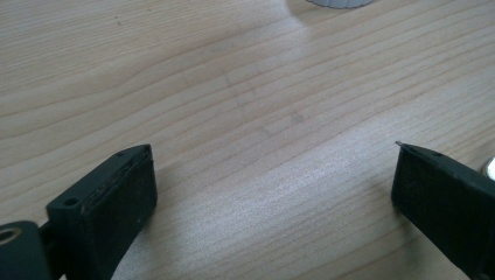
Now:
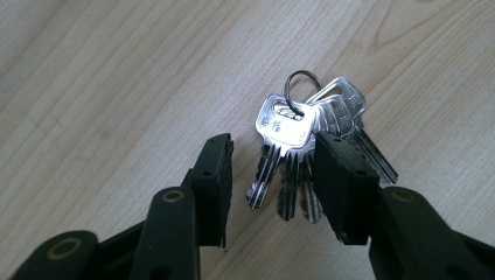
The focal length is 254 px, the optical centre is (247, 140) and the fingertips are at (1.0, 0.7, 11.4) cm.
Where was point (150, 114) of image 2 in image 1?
[353, 119]
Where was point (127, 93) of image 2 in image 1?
[334, 93]
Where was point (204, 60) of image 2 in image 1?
[422, 95]
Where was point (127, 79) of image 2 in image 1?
[338, 83]
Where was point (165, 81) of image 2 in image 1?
[376, 97]
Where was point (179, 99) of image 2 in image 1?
[388, 117]
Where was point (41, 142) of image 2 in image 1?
[226, 101]
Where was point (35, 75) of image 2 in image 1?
[248, 49]
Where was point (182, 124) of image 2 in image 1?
[386, 142]
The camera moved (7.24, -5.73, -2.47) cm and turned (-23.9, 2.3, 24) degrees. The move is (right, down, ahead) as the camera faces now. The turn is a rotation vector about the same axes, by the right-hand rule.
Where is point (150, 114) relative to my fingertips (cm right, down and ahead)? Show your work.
Same point in image 1: (353, 119)
Lens distortion: small
Without the rotation = (353, 119) rotated by (23.9, -2.3, -24) degrees = (314, -43)
Disparity in x = 314 − 150 = 164 px
Pixels from centre = 314 − 247 = 67 px
Depth = (focal length × move right − pixels from centre × move ahead) / disparity = (254 × 7.24 − 67 × (-2.47)) / 164 = (1838.96 − (-165.49)) / 164 = 2004.45 / 164 = 12.2 cm
Right of the camera = (x − centre x) × depth / focal length = (150 − 247) × 12.2 / 254 = -4.7 cm
Down from the camera = (y − centre y) × depth / focal length = (114 − 140) × 12.2 / 254 = -1.2 cm
Offset = (right, down, depth) − fingertips = (-4.7, -1.2, 12.2) − (1.0, 0.7, 11.4) = (-5.7, -1.9, 0.8) cm
Between the fingers? no
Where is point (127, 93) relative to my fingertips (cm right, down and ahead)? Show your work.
Same point in image 1: (334, 93)
Lens distortion: small
Without the rotation = (334, 93) rotated by (23.9, -2.3, -24) degrees = (284, -68)
Disparity in y = -68 − 93 = -161 px
Pixels from centre = -68 − 140 = -208 px
Depth = (focal length × move down − pixels from centre × move ahead) / disparity = (254 × (-5.73) − (-208) × (-2.47)) / (-161) = (-1455.42 − 513.76) / (-161) = -1969.18 / (-161) = 12.2 cm
Right of the camera = (x − centre x) × depth / focal length = (127 − 247) × 12.2 / 254 = -5.8 cm
Down from the camera = (y − centre y) × depth / focal length = (93 − 140) × 12.2 / 254 = -2.3 cm
Offset = (right, down, depth) − fingertips = (-5.8, -2.3, 12.2) − (1.0, 0.7, 11.4) = (-6.8, -3.0, 0.8) cm
Between the fingers? no
